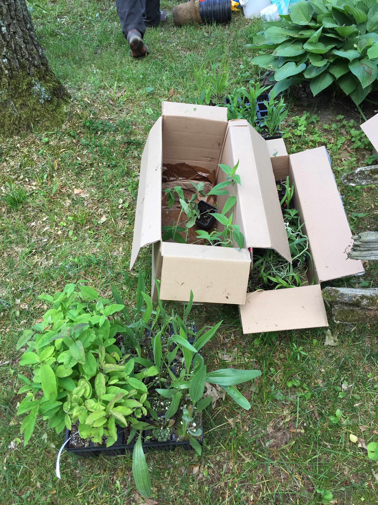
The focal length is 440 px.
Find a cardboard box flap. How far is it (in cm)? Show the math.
Location: (148, 194)
Edge pixels: (130, 268), (160, 117)
Size in pixels = sqrt((160 - 130)^2 + (268 - 117)^2) = 154 px
Actual size ≈ 48.6 cm
Depth = focal length * actual size / size in pixels = 440 * 48.6 / 154 = 138.9 cm
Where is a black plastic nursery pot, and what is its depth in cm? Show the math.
Location: (205, 215)
Edge pixels: (205, 201), (205, 229)
Size in pixels = 229 - 201 = 28 px
Actual size ≈ 10.5 cm
Depth = focal length * actual size / size in pixels = 440 * 10.5 / 28 = 165.0 cm
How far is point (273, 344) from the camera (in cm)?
144.4
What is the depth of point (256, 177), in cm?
141.2
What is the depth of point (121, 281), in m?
1.585
